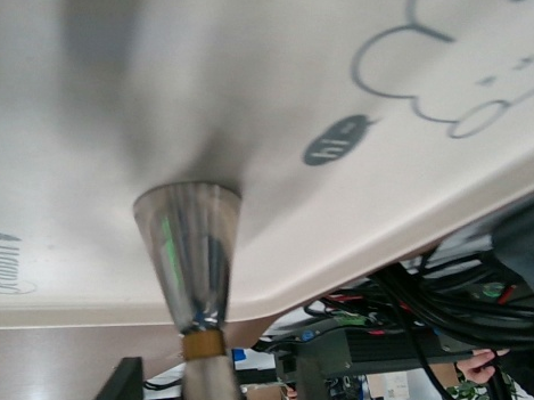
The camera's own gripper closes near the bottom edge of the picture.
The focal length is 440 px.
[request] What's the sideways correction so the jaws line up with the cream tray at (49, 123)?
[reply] 4.0 centimetres left
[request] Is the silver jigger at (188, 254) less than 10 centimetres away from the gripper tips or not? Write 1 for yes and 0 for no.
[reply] 1
